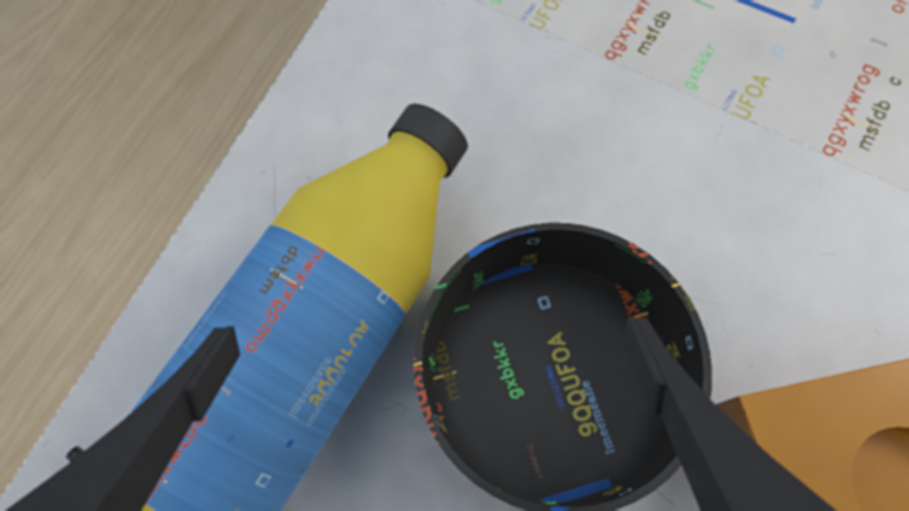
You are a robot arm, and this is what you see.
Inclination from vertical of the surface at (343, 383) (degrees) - 18°
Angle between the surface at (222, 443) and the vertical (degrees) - 66°
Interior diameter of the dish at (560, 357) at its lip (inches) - 3.6 in
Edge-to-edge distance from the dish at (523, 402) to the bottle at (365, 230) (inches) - 0.3 in
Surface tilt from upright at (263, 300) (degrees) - 84°
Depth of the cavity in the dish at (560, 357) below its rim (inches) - 1.4 in
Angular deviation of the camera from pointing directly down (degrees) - 21°
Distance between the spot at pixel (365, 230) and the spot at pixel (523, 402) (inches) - 3.5 in
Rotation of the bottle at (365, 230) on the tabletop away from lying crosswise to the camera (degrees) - 59°
